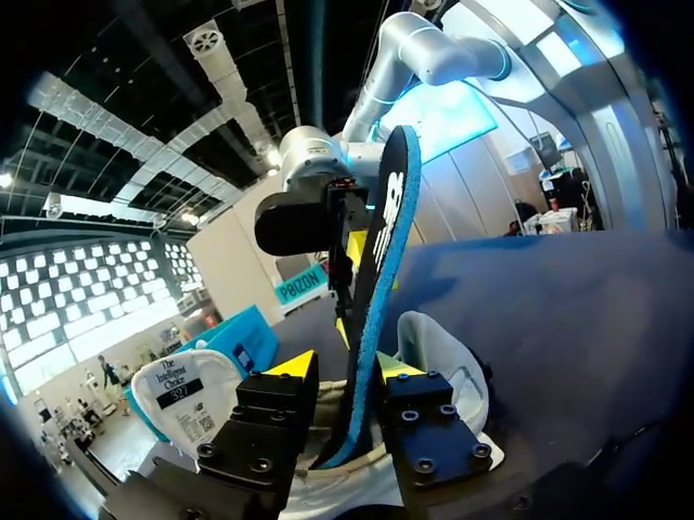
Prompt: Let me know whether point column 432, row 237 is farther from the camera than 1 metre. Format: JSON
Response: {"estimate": true}

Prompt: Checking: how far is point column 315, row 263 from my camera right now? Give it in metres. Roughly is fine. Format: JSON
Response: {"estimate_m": 1.8}

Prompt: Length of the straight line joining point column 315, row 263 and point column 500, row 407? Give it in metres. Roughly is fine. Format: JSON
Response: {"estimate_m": 1.8}

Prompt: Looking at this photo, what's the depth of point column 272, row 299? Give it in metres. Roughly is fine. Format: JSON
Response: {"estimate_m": 2.4}

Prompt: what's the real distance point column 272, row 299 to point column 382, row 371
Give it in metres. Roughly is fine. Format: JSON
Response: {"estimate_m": 2.4}

